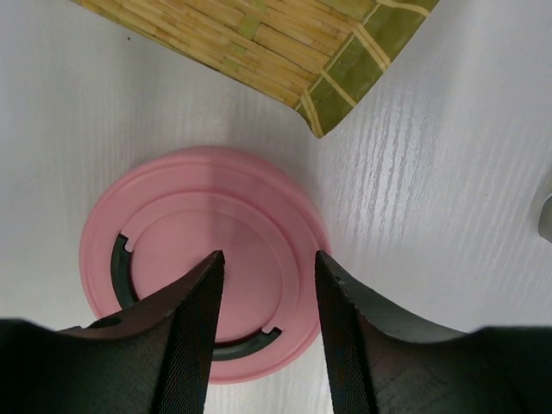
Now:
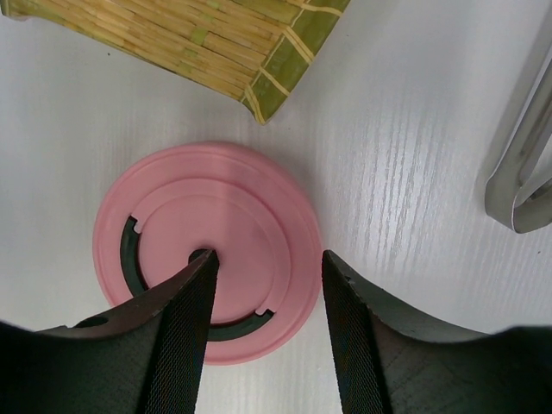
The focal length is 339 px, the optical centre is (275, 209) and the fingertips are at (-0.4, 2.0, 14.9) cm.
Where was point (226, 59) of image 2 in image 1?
[281, 57]
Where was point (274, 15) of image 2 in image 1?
[343, 9]
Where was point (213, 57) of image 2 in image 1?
[265, 54]
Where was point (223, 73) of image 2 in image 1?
[277, 75]
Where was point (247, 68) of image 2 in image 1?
[306, 70]
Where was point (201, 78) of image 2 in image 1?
[249, 79]
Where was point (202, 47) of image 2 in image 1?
[252, 41]
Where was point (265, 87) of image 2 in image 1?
[326, 94]
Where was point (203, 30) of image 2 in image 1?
[255, 21]
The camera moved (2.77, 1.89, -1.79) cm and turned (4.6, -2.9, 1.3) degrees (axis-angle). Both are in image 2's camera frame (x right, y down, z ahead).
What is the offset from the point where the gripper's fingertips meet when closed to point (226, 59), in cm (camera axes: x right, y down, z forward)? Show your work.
In image 1: (281, 57)
Lens distortion: small
Corrected for the turn = (281, 57) rotated by (-4.6, 2.9, -1.3) degrees = (295, 88)
Disparity in x = 295 - 226 = 69 px
Pixels from centre = 295 - 275 = 20 px
Depth = (focal length × move right - pixels from centre × move ahead) / disparity = (339 × 2.77 - 20 × (-1.79)) / 69 = (939.03 - (-35.8)) / 69 = 974.83 / 69 = 14.1 cm
Right of the camera = (x - centre x) × depth / focal length = (226 - 275) × 14.1 / 339 = -2.0 cm
Down from the camera = (y - centre y) × depth / focal length = (59 - 209) × 14.1 / 339 = -6.2 cm
Offset = (right, down, depth) - fingertips = (-2.0, -6.2, 14.1) - (-0.4, 2.0, 14.9) = (-1.6, -8.2, -0.8) cm
Is that point where the fingertips would close? no
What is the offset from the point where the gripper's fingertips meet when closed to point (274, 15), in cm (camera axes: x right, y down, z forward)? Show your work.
In image 1: (343, 9)
Lens distortion: small
Corrected for the turn = (343, 9) rotated by (-4.6, 2.9, -1.3) degrees = (354, 41)
Disparity in x = 354 - 274 = 80 px
Pixels from centre = 354 - 275 = 79 px
Depth = (focal length × move right - pixels from centre × move ahead) / disparity = (339 × 2.77 - 79 × (-1.79)) / 80 = (939.03 - (-141.41)) / 80 = 1080.44 / 80 = 13.5 cm
Right of the camera = (x - centre x) × depth / focal length = (274 - 275) × 13.5 / 339 = 0.0 cm
Down from the camera = (y - centre y) × depth / focal length = (15 - 209) × 13.5 / 339 = -7.7 cm
Offset = (right, down, depth) - fingertips = (0.0, -7.7, 13.5) - (-0.4, 2.0, 14.9) = (0.4, -9.7, -1.4) cm
Is that point where the fingertips would close? no
